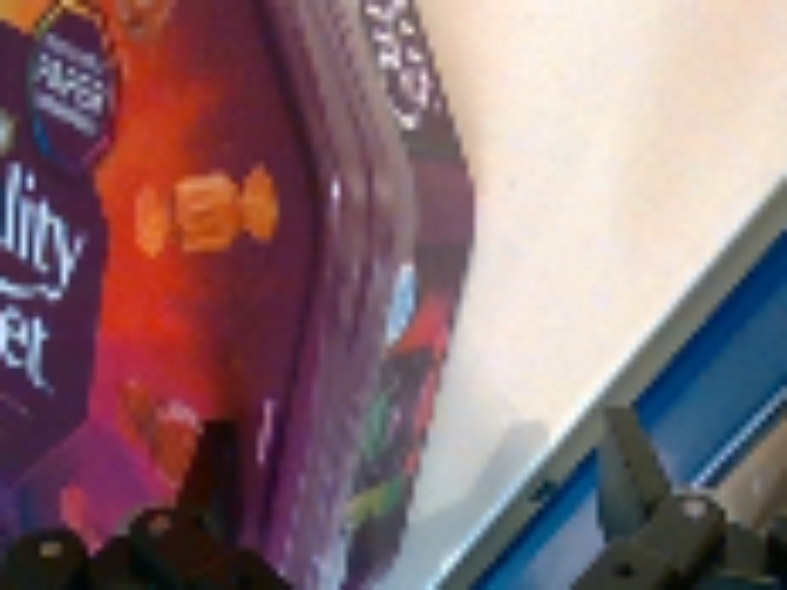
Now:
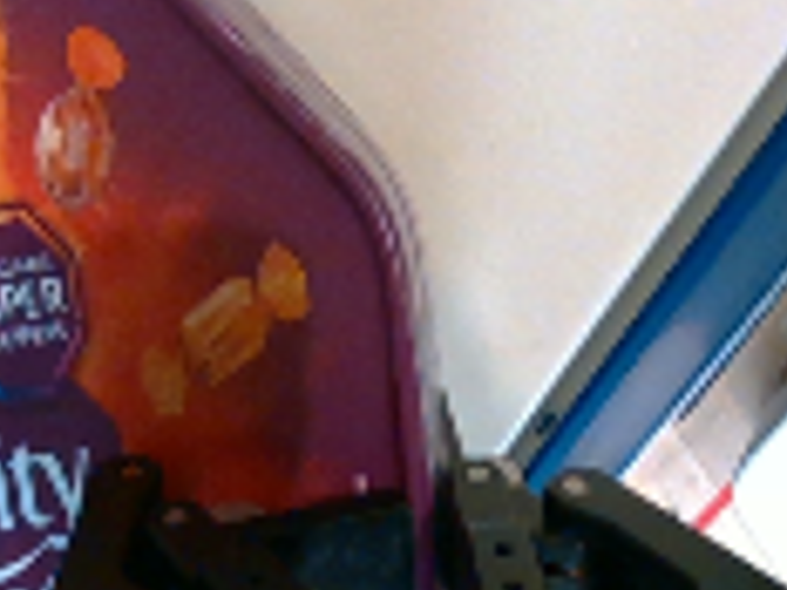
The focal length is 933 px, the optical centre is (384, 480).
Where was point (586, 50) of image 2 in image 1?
[609, 112]
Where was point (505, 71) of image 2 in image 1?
[523, 122]
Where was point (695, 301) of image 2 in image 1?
[701, 389]
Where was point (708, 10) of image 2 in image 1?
[738, 86]
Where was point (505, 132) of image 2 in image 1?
[518, 186]
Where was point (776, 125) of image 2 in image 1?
out of view
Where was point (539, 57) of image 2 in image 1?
[559, 113]
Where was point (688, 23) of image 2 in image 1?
[716, 97]
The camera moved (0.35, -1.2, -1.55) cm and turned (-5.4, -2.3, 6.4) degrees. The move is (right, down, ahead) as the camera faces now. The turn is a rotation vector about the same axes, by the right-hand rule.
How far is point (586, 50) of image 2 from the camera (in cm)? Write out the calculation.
Same point in image 1: (609, 112)
Lens distortion: too large to triangulate
Depth ≈ 21.2 cm
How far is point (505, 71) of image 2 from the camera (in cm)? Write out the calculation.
Same point in image 1: (523, 122)
Lens distortion: too large to triangulate
Depth ≈ 22.0 cm
